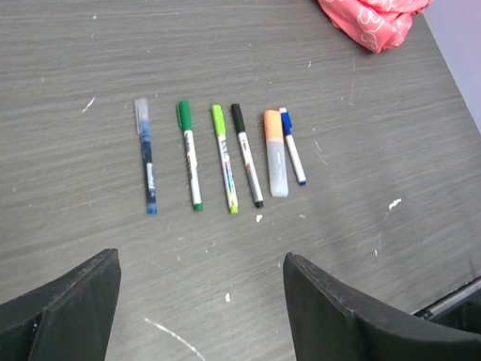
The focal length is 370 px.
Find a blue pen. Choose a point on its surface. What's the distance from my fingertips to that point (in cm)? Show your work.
Where the fingertips would meet: pixel (200, 257), depth ≈ 14.9 cm
Blue pen: pixel (142, 113), depth ≈ 42.9 cm
Ahead = object depth − fingertip depth = 42.9 − 14.9 = 28.0 cm
Right of the fingertips ≈ -7.2 cm
Down from the fingertips ≈ -13.6 cm
Distance = √(ahead² + right² + down²) = √(28.0² + (-7.2)² + (-13.6)²) = 31.9 cm
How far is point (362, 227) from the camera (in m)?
0.511
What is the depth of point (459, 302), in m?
0.533
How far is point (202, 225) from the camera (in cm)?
42.7
